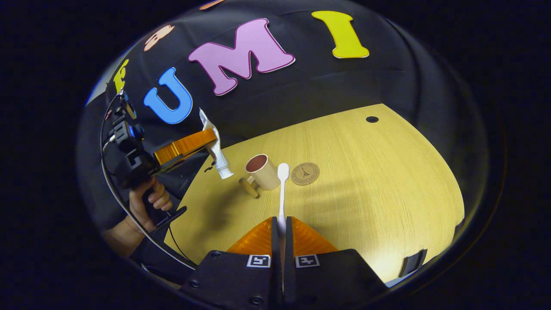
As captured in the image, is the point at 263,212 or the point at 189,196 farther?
the point at 189,196

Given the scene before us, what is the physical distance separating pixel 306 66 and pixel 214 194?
27.41 inches

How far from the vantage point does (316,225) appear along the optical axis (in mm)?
268

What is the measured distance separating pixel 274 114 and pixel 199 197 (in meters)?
0.574

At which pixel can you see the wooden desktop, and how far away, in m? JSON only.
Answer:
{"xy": [366, 181], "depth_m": 0.288}

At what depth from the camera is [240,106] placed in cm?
56.9

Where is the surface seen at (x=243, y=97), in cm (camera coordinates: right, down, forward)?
(-14.1, -30.0, 52.9)

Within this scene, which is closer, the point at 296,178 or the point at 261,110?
the point at 296,178

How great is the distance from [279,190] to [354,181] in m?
0.215

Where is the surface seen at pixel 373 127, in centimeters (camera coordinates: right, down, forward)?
(35.9, -13.2, 41.1)

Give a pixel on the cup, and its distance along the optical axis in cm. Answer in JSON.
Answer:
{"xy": [262, 171], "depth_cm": 35.8}

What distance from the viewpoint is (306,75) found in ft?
1.462

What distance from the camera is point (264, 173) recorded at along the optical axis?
0.365m

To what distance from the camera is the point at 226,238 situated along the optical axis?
1.080 feet

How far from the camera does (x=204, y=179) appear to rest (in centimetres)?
66.4

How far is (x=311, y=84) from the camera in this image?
0.478m

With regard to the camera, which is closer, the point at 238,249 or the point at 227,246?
the point at 238,249

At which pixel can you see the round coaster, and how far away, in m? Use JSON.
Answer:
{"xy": [304, 173], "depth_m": 0.403}

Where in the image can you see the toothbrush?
(281, 190)

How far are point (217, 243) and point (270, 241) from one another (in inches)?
14.91

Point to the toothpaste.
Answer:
(215,152)

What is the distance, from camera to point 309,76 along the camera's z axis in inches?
17.63
